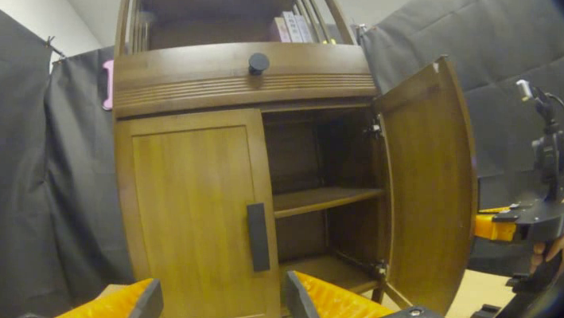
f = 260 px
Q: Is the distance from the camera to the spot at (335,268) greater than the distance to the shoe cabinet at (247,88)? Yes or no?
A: yes
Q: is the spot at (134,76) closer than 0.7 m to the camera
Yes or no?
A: yes
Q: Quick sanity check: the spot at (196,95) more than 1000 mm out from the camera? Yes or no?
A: no
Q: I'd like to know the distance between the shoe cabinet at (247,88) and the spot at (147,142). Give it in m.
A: 0.248 m
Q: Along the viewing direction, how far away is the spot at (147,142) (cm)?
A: 45.1 cm
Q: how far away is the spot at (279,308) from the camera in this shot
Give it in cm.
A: 53.3 cm
